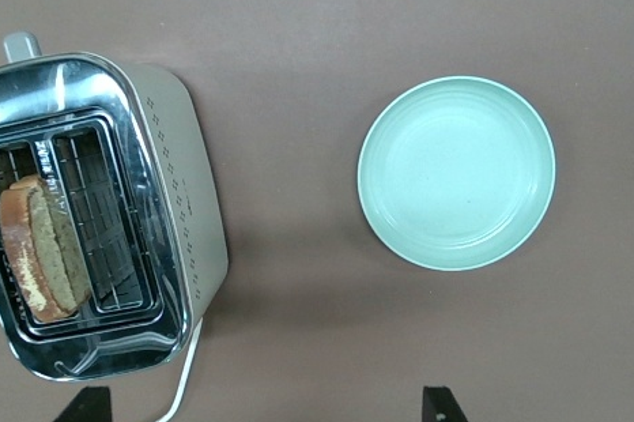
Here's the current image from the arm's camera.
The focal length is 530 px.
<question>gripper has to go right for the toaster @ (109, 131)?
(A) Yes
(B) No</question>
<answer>(B) No</answer>
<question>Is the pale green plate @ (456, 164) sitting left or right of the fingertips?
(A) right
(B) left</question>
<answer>(A) right</answer>
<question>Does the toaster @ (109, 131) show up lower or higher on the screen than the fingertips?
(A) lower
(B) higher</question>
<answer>(B) higher</answer>
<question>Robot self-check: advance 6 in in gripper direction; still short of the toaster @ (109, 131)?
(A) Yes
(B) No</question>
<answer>(A) Yes</answer>
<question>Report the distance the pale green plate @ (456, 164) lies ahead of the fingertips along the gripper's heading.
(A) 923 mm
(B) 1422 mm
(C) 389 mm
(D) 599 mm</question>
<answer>(C) 389 mm</answer>
